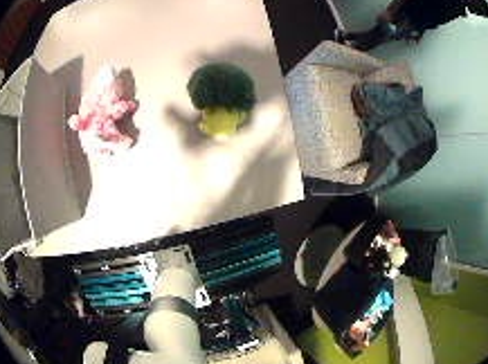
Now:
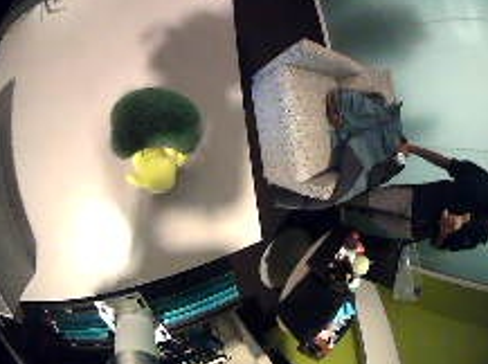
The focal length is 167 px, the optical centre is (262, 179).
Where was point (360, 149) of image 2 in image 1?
[389, 136]
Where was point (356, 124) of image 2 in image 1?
[383, 113]
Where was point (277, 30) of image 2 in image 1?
[299, 36]
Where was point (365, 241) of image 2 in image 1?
[400, 233]
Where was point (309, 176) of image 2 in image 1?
[342, 164]
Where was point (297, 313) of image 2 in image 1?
[333, 305]
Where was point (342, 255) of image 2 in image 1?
[379, 243]
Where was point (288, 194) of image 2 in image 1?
[324, 182]
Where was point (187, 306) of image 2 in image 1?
[233, 266]
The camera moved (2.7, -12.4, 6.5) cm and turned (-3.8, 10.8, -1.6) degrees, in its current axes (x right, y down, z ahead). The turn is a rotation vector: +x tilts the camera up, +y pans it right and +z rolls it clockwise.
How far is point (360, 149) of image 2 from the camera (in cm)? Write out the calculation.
In image 1: (389, 136)
Lens distortion: too large to triangulate
Depth by eye ~ 93.1 cm
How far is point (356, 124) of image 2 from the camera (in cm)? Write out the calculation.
In image 1: (383, 113)
Lens distortion: too large to triangulate
Depth by eye ~ 92.3 cm
